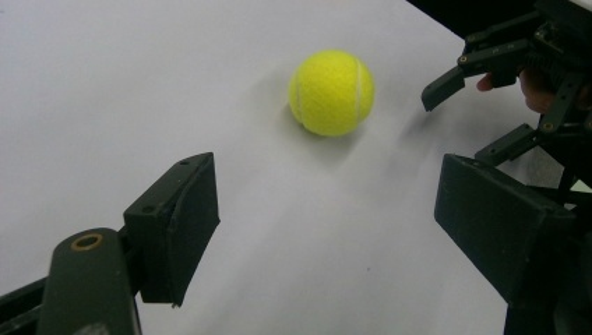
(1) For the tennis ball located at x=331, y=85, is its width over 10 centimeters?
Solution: No.
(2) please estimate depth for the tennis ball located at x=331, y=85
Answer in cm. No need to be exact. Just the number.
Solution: 21
